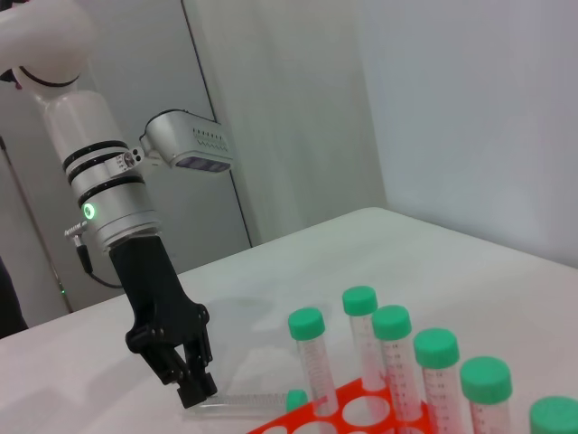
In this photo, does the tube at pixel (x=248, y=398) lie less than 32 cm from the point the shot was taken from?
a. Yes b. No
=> b
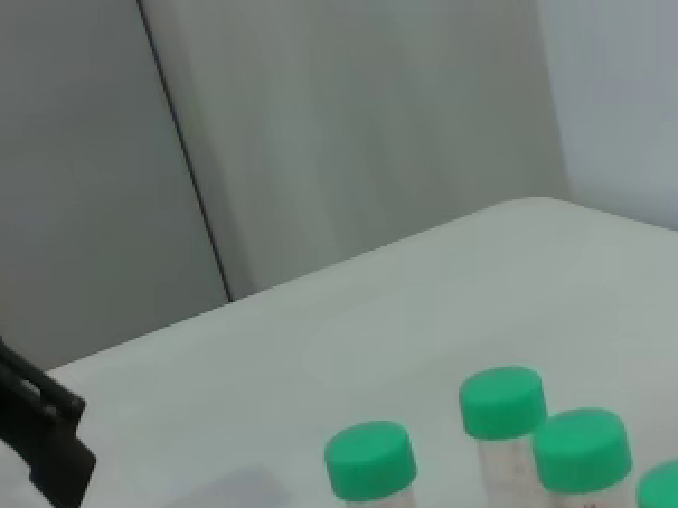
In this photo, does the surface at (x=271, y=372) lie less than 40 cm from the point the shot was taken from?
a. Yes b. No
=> b
